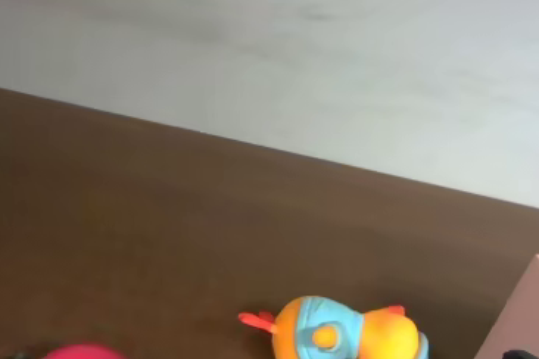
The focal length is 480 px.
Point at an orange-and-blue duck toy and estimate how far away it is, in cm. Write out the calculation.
Location: (324, 334)
Edge pixels: (273, 338), (427, 357)
Apparent size = √((427 − 273)² + (357 − 338)²) = 155 px
Real size ≈ 9.6 cm
Distance = focal length × real size ÷ apparent size = 480 × 9.6 ÷ 155 = 29.7 cm
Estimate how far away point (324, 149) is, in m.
0.62
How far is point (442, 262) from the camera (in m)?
0.46
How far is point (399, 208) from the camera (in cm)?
54.4
